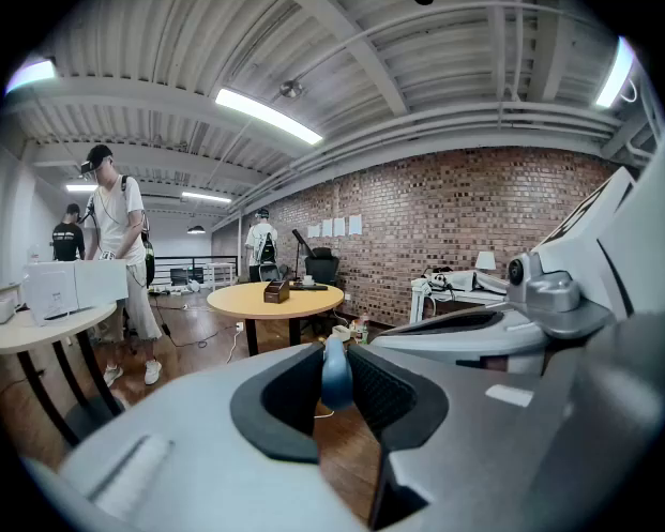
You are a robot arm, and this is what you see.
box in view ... yep
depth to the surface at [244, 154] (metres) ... 2.60
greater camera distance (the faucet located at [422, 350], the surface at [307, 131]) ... no faucet in this image
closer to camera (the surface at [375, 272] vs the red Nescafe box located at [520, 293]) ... no red Nescafe box in this image
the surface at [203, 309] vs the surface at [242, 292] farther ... surface at [203, 309]
